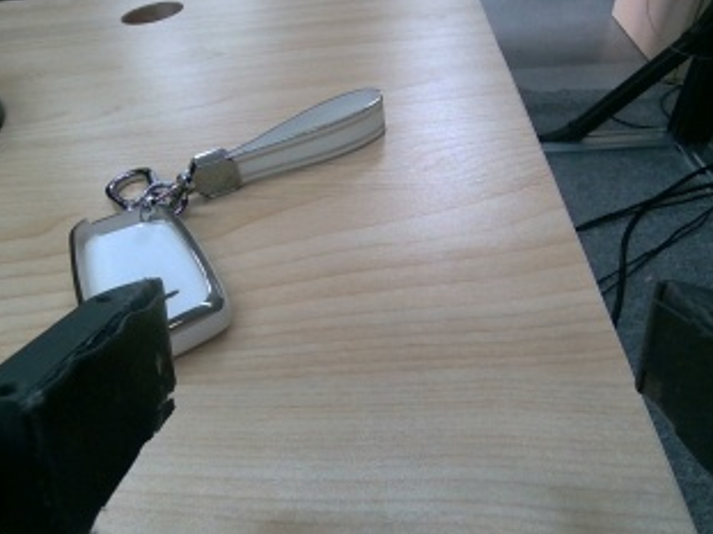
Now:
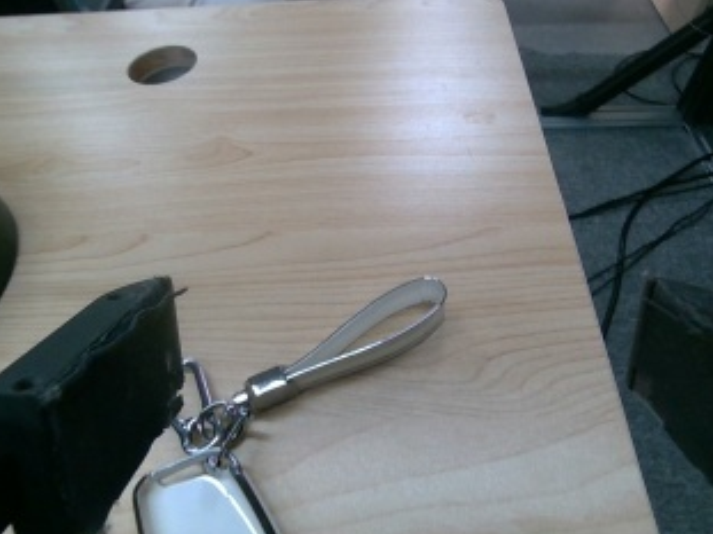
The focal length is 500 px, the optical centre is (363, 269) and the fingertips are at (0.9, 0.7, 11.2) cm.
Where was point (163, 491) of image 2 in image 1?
[100, 239]
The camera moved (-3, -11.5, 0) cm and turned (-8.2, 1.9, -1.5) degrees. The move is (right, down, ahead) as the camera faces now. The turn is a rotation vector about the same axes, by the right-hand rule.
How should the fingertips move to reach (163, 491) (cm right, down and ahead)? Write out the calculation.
Match in image 1: (100, 239)
Lens distortion: small
Corrected for the turn = (100, 239) rotated by (8.2, -1.9, 1.5) degrees = (75, 157)
Disparity in y = 157 − 491 = -334 px
Pixels from centre = 157 − 269 = -112 px
Depth = (focal length × move down − pixels from centre × move ahead) ÷ disparity = (500 × (-11.5) − (-112) × 0) ÷ (-334) = (-5750 − 0) ÷ (-334) = -5750 ÷ (-334) = 17.2 cm
Right of the camera = (x − centre x) × depth ÷ focal length = (163 − 363) × 17.2 ÷ 500 = -6.9 cm
Down from the camera = (y − centre y) × depth ÷ focal length = (491 − 269) × 17.2 ÷ 500 = 7.6 cm
From the fingertips = (right, down, depth) − fingertips = (-6.9, 7.6, 17.2) − (0.9, 0.7, 11.2) = (-7.8, 6.9, 6.0) cm
Would the fingertips close on that exact spot? no
